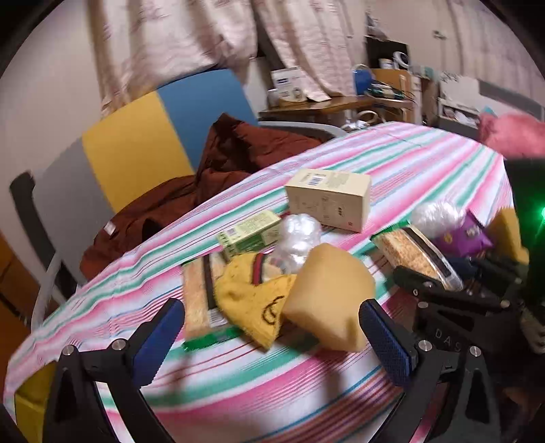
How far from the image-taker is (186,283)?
0.20 m

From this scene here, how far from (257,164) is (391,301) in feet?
1.99

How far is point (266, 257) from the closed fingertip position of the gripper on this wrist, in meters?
0.04

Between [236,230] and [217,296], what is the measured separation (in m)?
0.09

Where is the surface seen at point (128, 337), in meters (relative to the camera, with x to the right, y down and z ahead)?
(-0.162, 0.112, 0.179)

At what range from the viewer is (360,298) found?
0.435 ft

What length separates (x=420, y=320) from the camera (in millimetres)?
89

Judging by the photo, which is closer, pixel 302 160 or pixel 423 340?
pixel 423 340

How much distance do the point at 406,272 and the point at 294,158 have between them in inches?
13.64

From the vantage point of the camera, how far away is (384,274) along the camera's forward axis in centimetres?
17.4

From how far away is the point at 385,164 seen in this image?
329 millimetres

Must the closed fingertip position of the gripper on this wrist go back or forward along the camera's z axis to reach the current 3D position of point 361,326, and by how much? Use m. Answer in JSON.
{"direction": "back", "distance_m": 0.030}

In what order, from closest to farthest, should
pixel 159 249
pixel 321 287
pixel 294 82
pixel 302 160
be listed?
pixel 321 287
pixel 159 249
pixel 302 160
pixel 294 82

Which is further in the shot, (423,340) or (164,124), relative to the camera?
(164,124)

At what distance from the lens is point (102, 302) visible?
0.23 meters

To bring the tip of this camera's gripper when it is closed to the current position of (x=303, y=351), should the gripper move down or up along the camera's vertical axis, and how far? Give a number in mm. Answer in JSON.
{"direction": "down", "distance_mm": 51}

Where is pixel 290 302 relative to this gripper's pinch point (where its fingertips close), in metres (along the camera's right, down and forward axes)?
(0.014, 0.007, 0.003)

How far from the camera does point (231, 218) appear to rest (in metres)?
0.31

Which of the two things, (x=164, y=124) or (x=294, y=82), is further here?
(x=294, y=82)

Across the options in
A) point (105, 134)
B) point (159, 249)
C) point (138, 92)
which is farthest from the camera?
point (138, 92)

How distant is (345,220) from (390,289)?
95mm

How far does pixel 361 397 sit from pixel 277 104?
1.35 meters

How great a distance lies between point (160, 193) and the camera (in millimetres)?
706

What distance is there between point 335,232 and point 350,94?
1637 mm

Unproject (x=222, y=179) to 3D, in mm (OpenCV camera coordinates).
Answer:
(-117, -146, 492)

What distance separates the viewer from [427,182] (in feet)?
0.86

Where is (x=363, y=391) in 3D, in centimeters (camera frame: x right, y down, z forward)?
(6.4, 10.4, 10.4)
